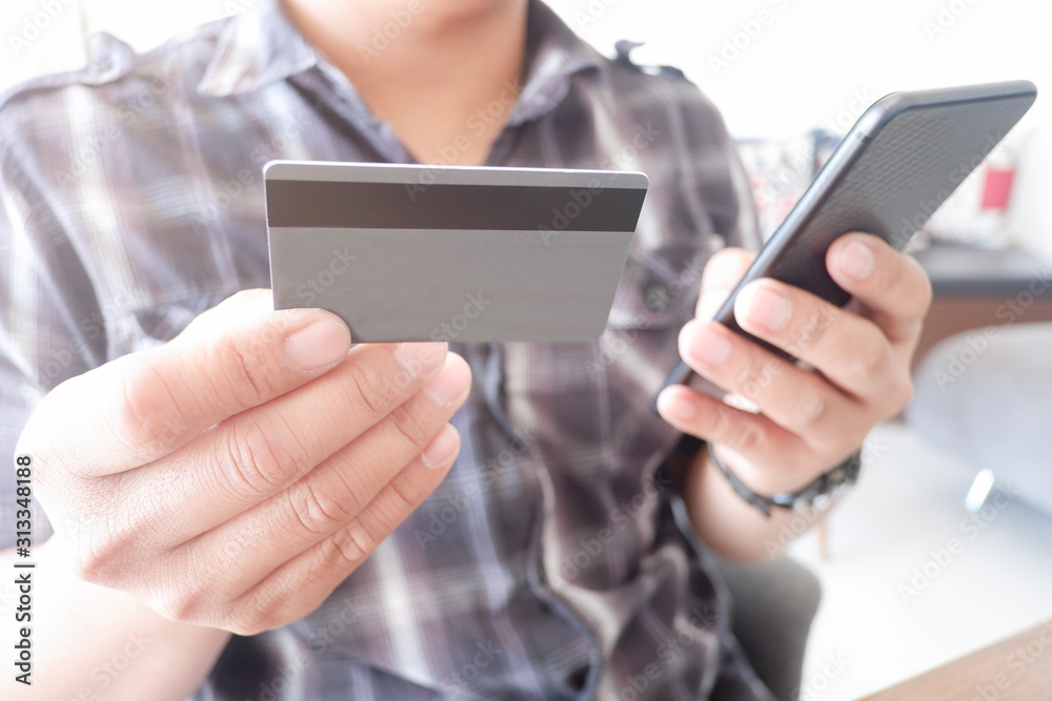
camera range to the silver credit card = 22.1 cm
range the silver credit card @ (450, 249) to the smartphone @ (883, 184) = 12.8 cm
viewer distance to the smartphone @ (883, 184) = 25.7 cm
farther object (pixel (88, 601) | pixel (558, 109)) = pixel (558, 109)
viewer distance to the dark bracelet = 34.3 cm
